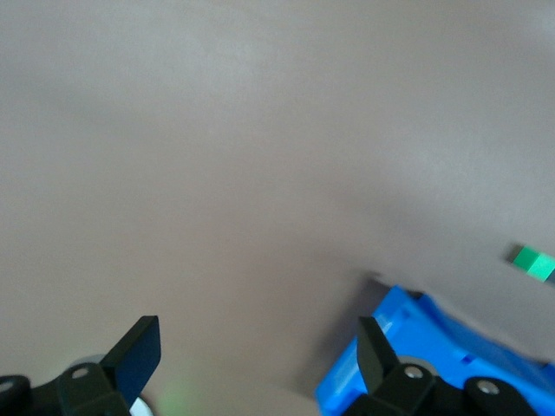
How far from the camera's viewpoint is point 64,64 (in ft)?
1.637

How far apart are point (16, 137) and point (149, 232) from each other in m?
0.257

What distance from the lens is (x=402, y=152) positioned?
0.505m

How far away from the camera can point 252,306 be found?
58.8 centimetres

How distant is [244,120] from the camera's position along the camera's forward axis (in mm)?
506

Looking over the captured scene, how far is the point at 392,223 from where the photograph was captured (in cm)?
53.4

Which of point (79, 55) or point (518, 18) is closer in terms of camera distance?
point (518, 18)

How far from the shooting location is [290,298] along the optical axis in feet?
1.903

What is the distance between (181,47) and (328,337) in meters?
0.527

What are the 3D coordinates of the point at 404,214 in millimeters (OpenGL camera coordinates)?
(196, -4, -530)

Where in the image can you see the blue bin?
(433,346)

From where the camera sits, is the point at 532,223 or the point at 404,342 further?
the point at 404,342

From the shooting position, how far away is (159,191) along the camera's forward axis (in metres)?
0.543

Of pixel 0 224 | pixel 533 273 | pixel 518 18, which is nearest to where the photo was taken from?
pixel 518 18

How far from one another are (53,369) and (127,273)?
0.265 m

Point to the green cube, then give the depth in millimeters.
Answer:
(533, 263), 517 millimeters

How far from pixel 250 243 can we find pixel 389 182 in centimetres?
24.3

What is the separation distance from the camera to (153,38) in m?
0.482

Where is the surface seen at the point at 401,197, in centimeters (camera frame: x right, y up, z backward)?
(18.9, 2.3, -52.3)
